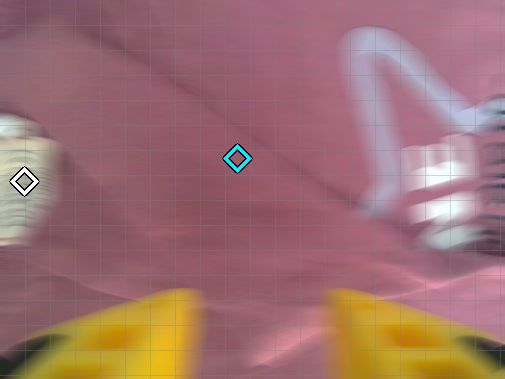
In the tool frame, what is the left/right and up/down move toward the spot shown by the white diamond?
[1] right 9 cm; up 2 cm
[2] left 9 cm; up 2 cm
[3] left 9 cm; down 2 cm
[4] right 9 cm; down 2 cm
2
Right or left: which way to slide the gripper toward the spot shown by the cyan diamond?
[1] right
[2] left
2
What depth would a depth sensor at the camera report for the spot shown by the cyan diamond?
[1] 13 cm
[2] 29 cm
1
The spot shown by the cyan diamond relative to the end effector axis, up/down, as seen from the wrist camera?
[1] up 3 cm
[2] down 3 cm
1
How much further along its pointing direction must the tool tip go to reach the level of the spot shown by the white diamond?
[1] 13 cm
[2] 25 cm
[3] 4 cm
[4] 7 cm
3
